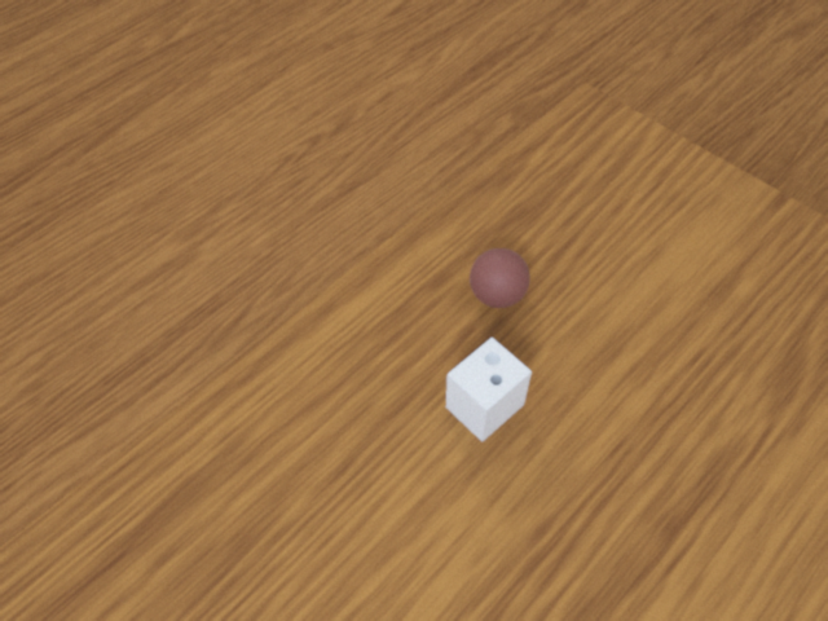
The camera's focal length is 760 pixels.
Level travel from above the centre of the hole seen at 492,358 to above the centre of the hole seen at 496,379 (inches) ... 0.9
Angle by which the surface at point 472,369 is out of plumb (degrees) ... 90
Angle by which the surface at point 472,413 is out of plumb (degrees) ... 0
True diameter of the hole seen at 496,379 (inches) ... 0.5
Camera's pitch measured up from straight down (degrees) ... 34
